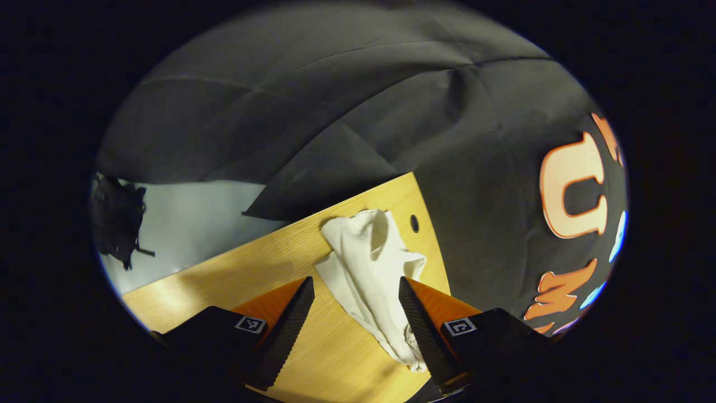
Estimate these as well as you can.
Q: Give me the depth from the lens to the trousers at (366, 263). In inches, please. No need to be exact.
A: approx. 10 in
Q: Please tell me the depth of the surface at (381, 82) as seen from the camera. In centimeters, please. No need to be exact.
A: approx. 31 cm
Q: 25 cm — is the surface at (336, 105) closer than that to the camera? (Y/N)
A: N
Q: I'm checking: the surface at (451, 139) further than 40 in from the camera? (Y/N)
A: N
